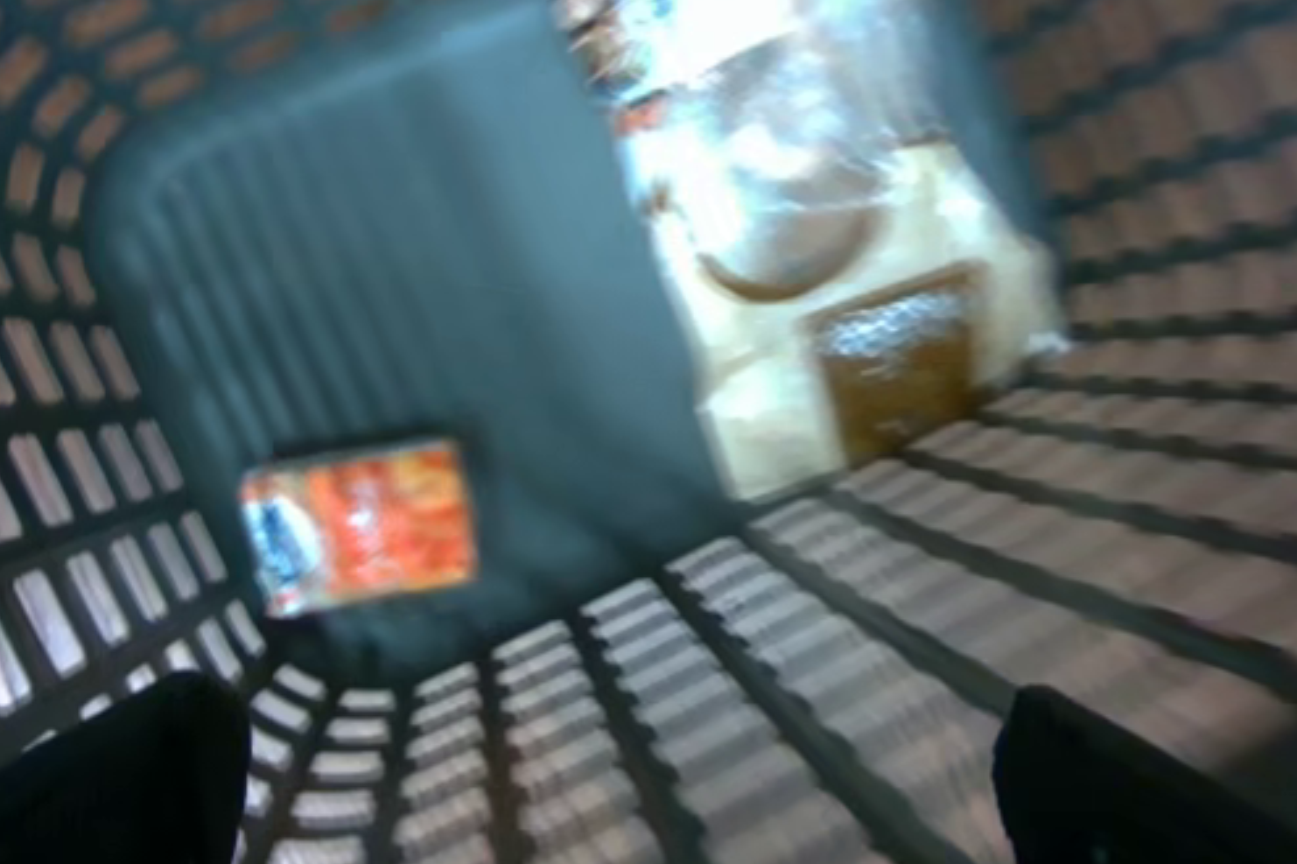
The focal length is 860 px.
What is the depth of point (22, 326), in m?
0.249
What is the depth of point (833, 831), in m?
0.163
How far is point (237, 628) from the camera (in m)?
0.296
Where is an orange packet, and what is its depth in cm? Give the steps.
Position in the image: (361, 518)
Opposite edges: (253, 545), (470, 504)
Apparent size = √((470 - 253)² + (545 - 504)²) = 221 px
Real size ≈ 7.6 cm
Depth = focal length · real size / apparent size = 860 · 7.6 / 221 = 29.6 cm
